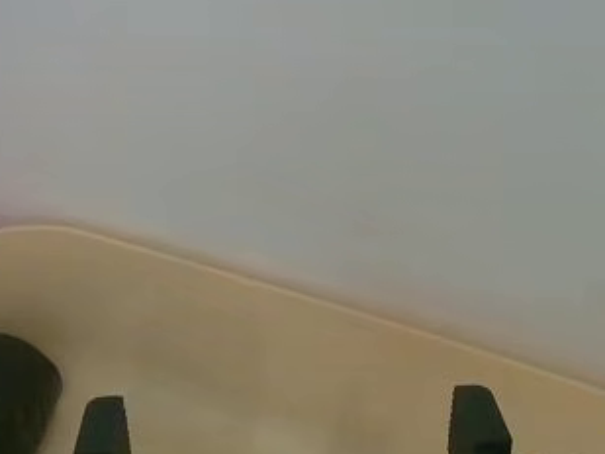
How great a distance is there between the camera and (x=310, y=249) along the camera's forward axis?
265 millimetres

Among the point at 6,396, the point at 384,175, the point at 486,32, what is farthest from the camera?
the point at 6,396

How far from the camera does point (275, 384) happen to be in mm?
288

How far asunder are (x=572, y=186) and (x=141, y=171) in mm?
136

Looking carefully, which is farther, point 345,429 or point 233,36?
point 345,429

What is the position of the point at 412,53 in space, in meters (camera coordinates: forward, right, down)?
(0.207, 0.028, -0.045)

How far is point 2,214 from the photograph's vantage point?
0.965 feet

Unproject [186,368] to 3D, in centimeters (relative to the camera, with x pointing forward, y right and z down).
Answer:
(30.0, -4.6, 5.6)

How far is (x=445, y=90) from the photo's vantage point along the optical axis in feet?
0.695

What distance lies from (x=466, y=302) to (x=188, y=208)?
100 mm

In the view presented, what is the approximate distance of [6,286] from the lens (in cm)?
28.8

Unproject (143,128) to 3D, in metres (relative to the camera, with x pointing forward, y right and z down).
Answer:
(0.246, -0.051, -0.032)

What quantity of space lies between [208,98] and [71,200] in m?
0.078

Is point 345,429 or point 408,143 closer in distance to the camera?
point 408,143

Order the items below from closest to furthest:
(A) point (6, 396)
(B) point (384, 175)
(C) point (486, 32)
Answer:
(C) point (486, 32)
(B) point (384, 175)
(A) point (6, 396)

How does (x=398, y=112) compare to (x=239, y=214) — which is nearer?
(x=398, y=112)

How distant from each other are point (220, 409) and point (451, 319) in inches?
3.92

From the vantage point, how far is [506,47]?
199mm

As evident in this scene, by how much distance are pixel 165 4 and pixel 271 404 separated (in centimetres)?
15.6

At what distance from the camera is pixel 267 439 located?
30.2 cm

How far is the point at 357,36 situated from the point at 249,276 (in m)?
0.106

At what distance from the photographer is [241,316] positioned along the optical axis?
0.906ft

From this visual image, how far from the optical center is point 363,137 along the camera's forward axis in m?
0.228
